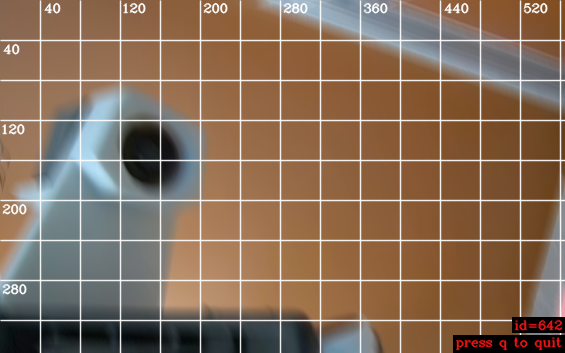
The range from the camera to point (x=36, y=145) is 72.0 centimetres.
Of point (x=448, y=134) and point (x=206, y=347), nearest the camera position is point (x=206, y=347).
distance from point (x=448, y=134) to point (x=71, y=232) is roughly 56.7 centimetres
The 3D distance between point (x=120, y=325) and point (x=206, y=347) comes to 2.1 centimetres.
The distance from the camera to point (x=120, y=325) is 10.4 centimetres.
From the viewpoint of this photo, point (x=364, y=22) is 65.2 centimetres away.
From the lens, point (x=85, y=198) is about 16.1 centimetres away.
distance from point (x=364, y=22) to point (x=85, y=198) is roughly 56.3 centimetres
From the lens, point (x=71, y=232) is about 15.7 centimetres away.
